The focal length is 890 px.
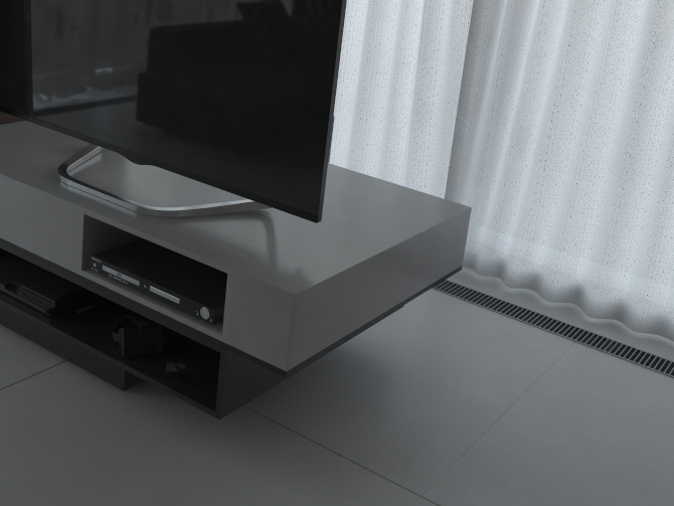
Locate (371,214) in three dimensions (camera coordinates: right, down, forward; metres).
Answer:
(0.10, -0.11, 2.48)

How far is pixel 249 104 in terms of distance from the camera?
2158 mm

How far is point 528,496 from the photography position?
2.24m

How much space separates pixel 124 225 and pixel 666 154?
5.86 feet

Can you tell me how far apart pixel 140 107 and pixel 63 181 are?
298 millimetres

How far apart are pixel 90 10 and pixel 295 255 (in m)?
0.91

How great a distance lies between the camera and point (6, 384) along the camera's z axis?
2.44 m

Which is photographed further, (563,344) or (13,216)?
(563,344)

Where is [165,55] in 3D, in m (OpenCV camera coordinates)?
(-0.45, -0.51, 2.28)

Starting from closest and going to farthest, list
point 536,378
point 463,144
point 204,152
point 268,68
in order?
1. point 268,68
2. point 204,152
3. point 536,378
4. point 463,144

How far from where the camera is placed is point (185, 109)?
2.28 metres

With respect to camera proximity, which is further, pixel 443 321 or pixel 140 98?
pixel 443 321

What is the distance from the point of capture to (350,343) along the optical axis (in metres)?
2.85

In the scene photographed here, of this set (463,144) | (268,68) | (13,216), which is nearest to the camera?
(268,68)

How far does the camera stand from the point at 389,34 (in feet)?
11.3

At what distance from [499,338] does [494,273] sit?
483 millimetres

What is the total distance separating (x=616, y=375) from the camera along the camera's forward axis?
285 cm

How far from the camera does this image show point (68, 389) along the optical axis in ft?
8.03

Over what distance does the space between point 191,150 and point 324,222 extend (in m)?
0.40

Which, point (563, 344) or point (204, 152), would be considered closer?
point (204, 152)

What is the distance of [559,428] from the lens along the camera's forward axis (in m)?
2.54

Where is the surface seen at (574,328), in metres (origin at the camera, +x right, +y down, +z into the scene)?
(0.83, 0.26, 3.13)

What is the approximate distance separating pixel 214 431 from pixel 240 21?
104 cm
